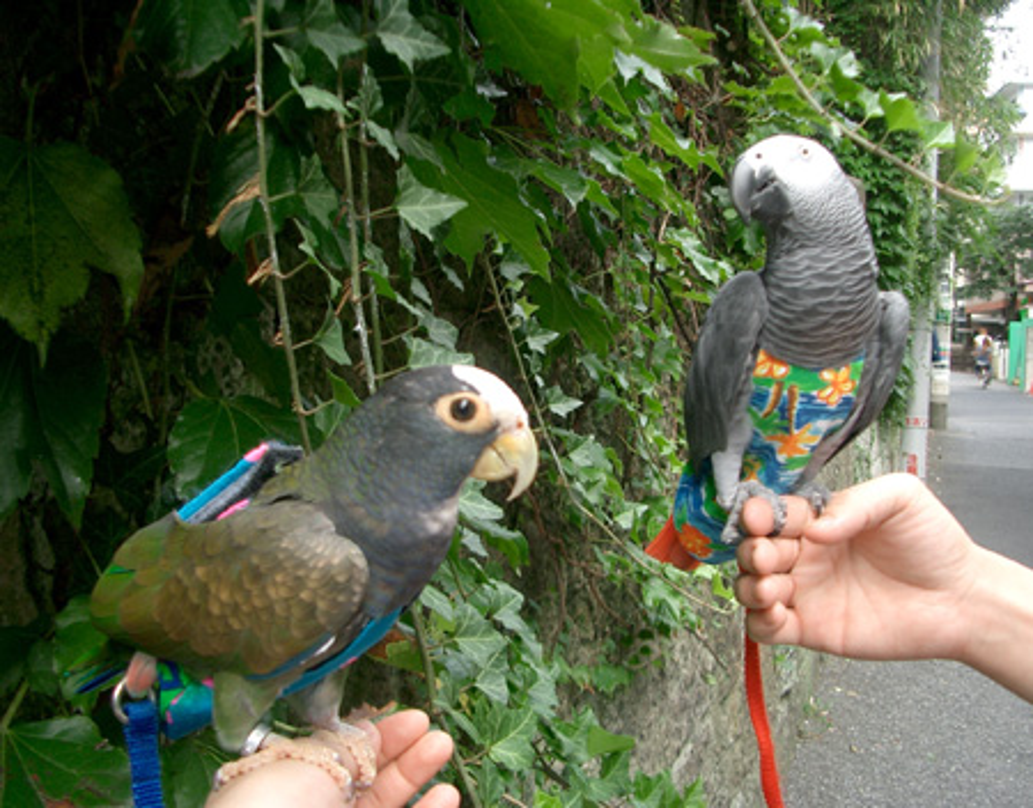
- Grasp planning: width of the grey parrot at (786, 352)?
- 11 cm
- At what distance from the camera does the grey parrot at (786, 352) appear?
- 57 cm
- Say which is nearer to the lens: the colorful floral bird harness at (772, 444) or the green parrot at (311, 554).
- The green parrot
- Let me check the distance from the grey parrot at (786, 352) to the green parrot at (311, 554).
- 28 cm
